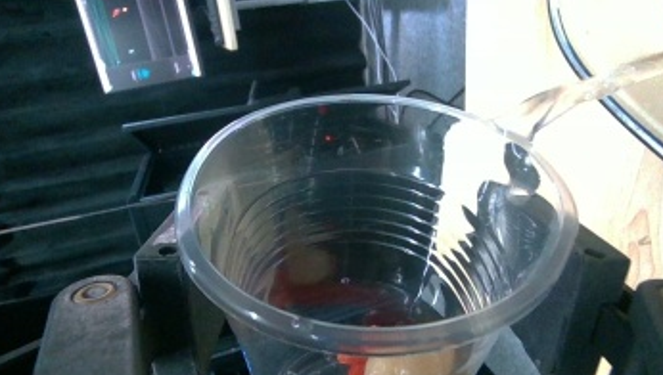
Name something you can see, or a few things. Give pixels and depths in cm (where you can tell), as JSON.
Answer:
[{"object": "wide round bowl", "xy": [585, 73], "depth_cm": 14.7}, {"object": "clear ribbed plastic cup", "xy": [376, 245]}]

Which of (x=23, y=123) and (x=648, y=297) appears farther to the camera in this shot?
(x=23, y=123)

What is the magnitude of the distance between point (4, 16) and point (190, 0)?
0.73m

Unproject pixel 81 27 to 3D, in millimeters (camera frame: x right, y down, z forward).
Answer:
(-998, -639, 1630)

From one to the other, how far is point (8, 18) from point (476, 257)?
2044 mm

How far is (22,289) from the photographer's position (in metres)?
1.94

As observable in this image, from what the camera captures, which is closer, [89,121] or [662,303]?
[662,303]

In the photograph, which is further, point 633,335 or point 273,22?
point 273,22

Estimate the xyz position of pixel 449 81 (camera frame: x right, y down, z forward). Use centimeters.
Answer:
(41.8, -37.8, 149.4)

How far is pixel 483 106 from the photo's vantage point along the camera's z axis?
403 millimetres

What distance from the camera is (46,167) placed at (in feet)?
5.84

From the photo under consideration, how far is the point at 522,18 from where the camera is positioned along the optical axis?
1.100 ft

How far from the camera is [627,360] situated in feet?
0.22

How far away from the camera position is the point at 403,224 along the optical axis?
13.4 cm

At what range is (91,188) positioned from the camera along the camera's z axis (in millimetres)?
1865

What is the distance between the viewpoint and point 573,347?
78 millimetres

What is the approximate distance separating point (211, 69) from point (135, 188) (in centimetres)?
71.7

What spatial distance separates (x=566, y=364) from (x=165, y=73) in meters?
1.66
